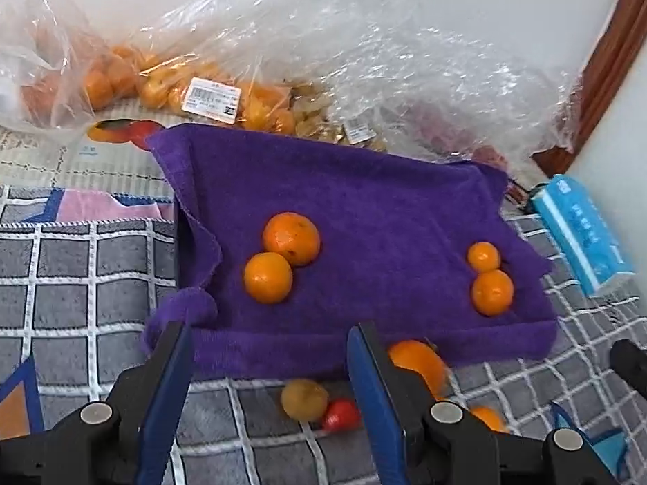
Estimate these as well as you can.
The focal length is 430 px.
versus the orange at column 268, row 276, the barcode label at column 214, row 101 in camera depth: farther
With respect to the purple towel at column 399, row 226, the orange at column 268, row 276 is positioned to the left in the frame.
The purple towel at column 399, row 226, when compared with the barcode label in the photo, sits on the right.
